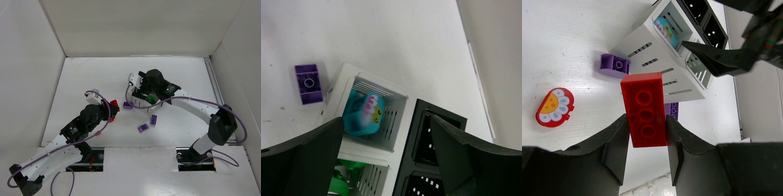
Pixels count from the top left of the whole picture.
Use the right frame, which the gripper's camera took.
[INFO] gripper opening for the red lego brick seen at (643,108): 33 millimeters
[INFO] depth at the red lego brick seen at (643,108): 132 millimeters
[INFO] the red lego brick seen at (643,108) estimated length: 68 millimeters
